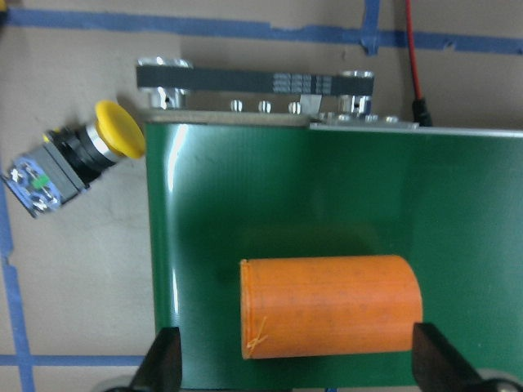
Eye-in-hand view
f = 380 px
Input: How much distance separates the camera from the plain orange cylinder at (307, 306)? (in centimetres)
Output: Maybe 16.5cm.
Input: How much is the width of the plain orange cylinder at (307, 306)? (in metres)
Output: roughly 0.043m
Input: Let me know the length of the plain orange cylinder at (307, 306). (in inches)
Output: Looks like 3.2in.
